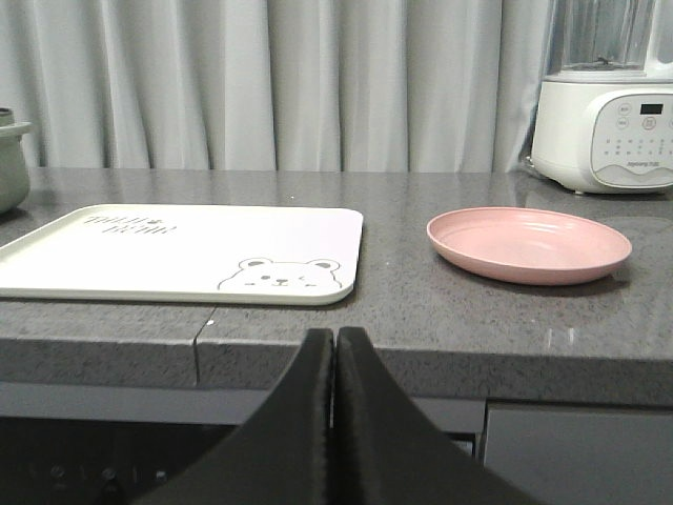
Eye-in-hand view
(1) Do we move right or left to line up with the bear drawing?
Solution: left
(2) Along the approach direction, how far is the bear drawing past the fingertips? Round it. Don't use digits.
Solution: fourteen inches
